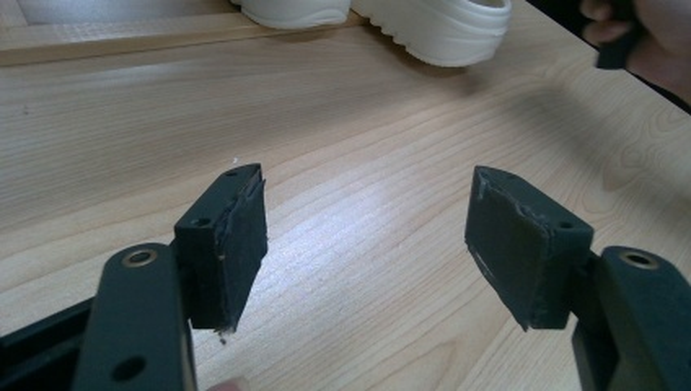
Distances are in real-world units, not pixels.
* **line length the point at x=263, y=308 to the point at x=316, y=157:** 9.7 cm.
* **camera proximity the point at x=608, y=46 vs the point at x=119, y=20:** The point at x=119, y=20.
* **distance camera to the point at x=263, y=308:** 15.2 cm.
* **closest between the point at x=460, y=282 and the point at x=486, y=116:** The point at x=460, y=282.
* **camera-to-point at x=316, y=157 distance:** 21.5 cm.
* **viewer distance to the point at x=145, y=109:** 19.8 cm.
